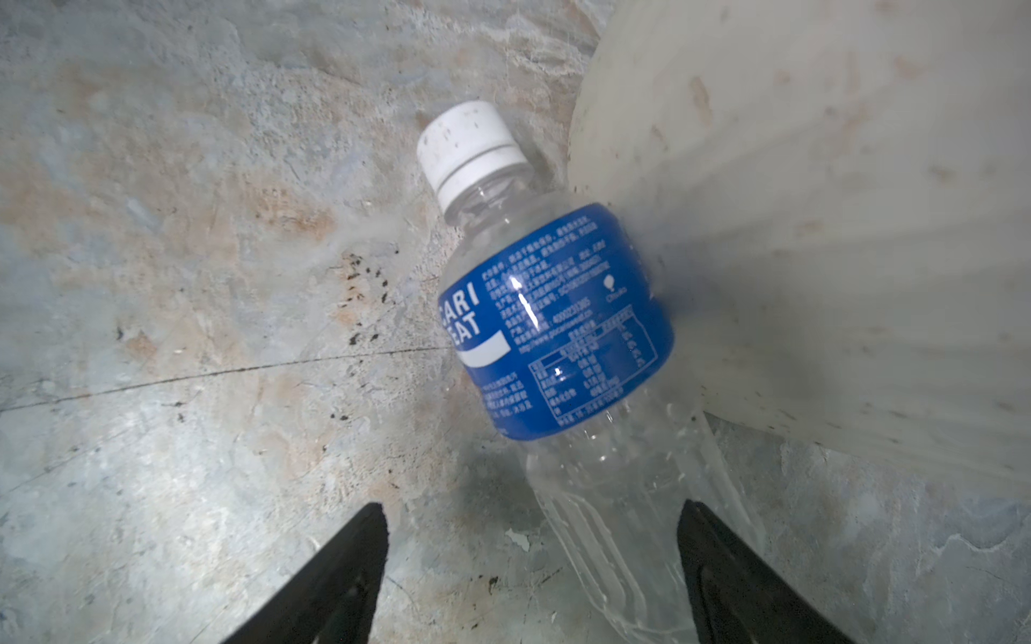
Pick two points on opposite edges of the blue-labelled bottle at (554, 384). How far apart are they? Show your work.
Actual span ≈ 5.6 cm
Edges: (490, 416), (671, 326)
Span in pixels = √((671 − 490)² + (416 − 326)²) = 202 px
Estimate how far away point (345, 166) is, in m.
0.138
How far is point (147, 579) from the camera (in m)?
0.109
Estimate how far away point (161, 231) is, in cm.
12.0
